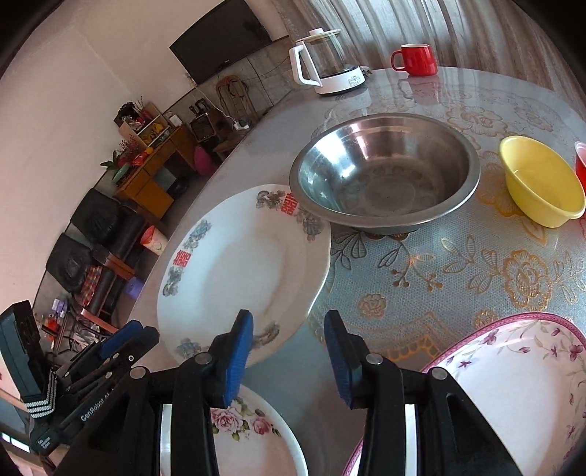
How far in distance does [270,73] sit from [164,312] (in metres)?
2.096

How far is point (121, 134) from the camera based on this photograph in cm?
196.2

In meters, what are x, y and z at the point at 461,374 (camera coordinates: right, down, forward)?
(0.110, 0.075, 0.096)

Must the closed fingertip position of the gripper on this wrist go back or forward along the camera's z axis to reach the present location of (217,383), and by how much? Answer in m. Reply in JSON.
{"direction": "back", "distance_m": 0.067}

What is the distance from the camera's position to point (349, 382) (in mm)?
65

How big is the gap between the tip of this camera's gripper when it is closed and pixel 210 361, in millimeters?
66

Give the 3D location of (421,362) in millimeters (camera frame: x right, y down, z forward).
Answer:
(89, 71, 119)

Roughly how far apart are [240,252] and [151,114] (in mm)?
3264

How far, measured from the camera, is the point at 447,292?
13.4 cm

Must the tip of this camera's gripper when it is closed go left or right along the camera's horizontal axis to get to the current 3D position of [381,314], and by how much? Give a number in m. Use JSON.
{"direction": "right", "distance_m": 0.067}

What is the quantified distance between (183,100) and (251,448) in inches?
115.90

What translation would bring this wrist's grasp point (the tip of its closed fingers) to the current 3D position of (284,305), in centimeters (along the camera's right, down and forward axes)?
(-0.4, 0.2, 4.7)

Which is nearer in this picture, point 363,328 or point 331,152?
point 363,328

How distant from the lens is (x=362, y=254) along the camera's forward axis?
0.608ft

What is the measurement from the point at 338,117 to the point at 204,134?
237.4 cm

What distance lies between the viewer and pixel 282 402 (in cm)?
14.4

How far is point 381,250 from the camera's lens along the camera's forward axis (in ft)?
0.587

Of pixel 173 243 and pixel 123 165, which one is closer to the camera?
pixel 173 243

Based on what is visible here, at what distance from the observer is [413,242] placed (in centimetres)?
16.8

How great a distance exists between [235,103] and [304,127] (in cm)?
196.8

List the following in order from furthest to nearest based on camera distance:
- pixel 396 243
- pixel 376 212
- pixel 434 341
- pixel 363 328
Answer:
1. pixel 376 212
2. pixel 396 243
3. pixel 363 328
4. pixel 434 341

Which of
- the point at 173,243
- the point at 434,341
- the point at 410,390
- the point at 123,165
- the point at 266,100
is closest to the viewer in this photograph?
the point at 410,390

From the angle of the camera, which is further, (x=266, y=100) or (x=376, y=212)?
(x=266, y=100)

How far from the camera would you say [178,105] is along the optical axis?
80.04 inches

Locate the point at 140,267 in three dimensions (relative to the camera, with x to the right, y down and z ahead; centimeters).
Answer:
(-161.5, 11.8, 209.1)

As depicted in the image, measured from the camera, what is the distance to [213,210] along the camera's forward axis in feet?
0.862

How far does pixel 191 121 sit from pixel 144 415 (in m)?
2.830
